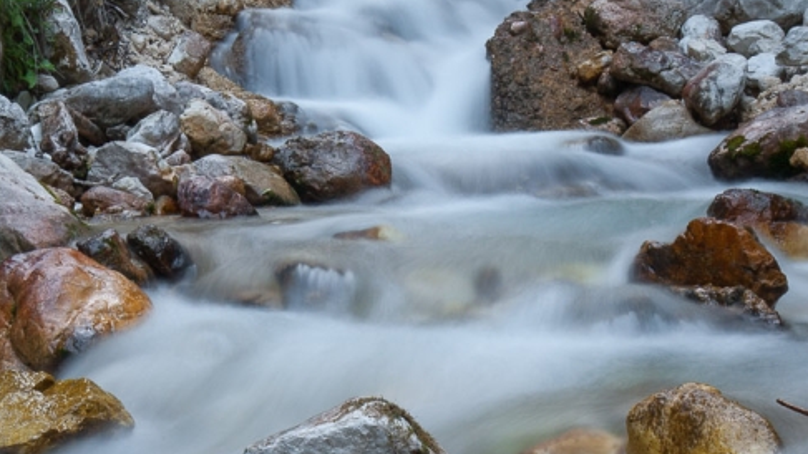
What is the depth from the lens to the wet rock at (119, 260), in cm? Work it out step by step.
Opposite edges: (83, 238), (151, 281)
True size across the view ≈ 39.1 cm
Apparent size = √((151 − 83)² + (281 − 238)²) = 80 px
Focal length ≈ 930 px
Distance = focal length × true size / apparent size = 930 × 39.1 / 80 = 454.5 cm
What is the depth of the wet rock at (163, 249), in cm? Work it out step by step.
Opposite edges: (138, 228), (183, 277)
True size across the view ≈ 33.8 cm
Apparent size = √((183 − 138)² + (277 − 228)²) = 67 px
Distance = focal length × true size / apparent size = 930 × 33.8 / 67 = 469.2 cm
